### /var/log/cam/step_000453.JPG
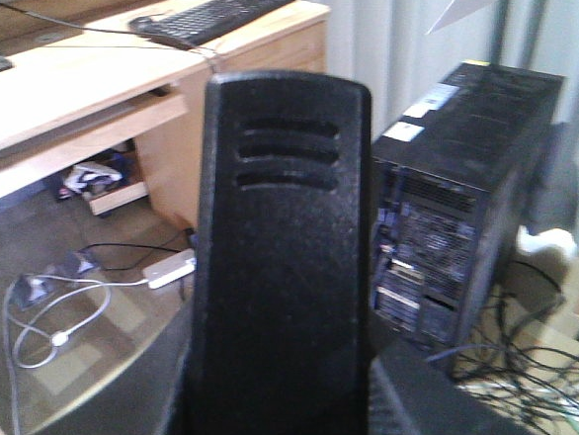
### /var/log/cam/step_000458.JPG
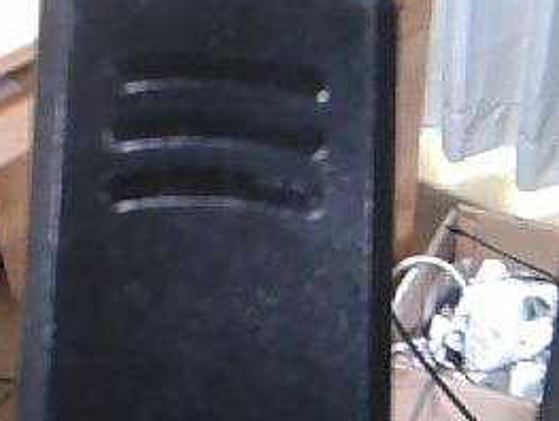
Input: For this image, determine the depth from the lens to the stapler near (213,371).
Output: Around 10 cm
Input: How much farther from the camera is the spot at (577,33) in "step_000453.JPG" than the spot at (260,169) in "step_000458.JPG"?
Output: 111 cm
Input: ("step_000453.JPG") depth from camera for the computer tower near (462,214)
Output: Around 91 cm
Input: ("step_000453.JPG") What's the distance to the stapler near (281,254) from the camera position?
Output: Around 9 cm
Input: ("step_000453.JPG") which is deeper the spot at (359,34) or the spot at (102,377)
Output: The spot at (359,34)
